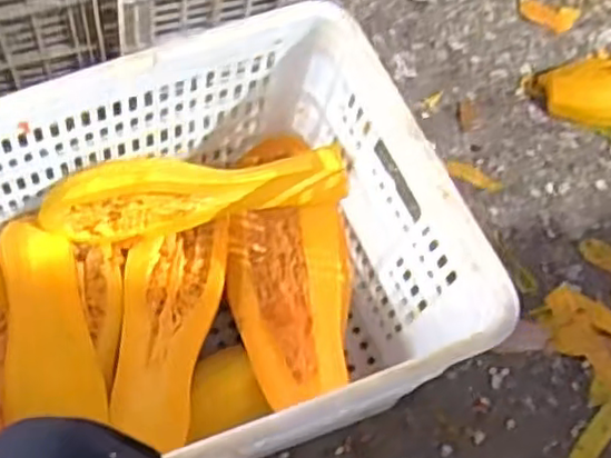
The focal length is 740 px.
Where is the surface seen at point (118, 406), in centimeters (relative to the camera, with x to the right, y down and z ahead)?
(-19.4, 18.4, 73.4)

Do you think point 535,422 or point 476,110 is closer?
point 535,422

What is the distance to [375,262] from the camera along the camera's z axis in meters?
0.831

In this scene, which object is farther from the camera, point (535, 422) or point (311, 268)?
point (535, 422)

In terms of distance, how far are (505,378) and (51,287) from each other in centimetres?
52.9

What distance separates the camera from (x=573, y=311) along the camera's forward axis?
3.116 feet

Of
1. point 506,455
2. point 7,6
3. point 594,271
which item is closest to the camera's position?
point 7,6

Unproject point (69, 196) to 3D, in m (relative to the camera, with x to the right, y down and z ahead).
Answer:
(-0.242, -0.035, 0.727)

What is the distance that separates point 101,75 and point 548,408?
0.620 m

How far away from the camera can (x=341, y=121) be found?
0.784 metres

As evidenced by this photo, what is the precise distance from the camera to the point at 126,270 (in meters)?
0.823

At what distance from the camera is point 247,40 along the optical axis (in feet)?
2.337

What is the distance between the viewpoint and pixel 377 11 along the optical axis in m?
1.090

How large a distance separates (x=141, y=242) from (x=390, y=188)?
0.946 ft

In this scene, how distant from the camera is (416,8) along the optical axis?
3.622ft

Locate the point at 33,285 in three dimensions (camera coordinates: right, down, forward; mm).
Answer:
(-286, 58, 737)

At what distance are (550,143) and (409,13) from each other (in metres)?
0.257

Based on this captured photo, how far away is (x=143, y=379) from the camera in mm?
753

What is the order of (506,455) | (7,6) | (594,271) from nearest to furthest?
(7,6) → (506,455) → (594,271)

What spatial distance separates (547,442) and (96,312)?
522mm

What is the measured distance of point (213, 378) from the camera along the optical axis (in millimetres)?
784

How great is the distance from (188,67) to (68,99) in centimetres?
11.7

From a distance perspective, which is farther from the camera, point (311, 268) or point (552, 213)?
point (552, 213)
